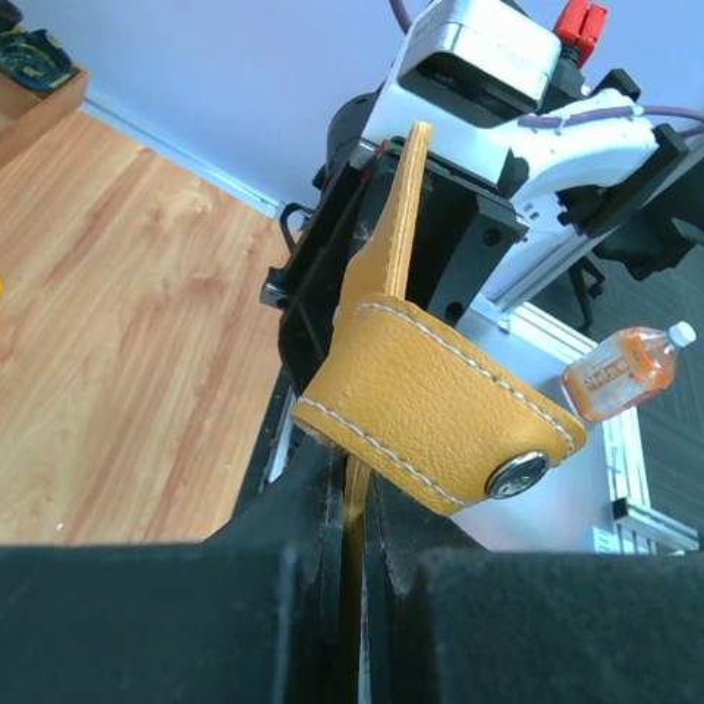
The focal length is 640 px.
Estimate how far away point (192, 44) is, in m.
0.79
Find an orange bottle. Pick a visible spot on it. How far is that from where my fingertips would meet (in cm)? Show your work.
Where the fingertips would meet: pixel (355, 437), depth ≈ 14.9 cm
Orange bottle: pixel (625, 370), depth ≈ 89.6 cm
Ahead = object depth − fingertip depth = 89.6 − 14.9 = 74.7 cm
Right of the fingertips ≈ 37.9 cm
Down from the fingertips ≈ -0.2 cm
Distance = √(ahead² + right² + down²) = √(74.7² + 37.9² + (-0.2)²) = 83.8 cm
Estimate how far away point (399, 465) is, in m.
0.10
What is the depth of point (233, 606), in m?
0.03
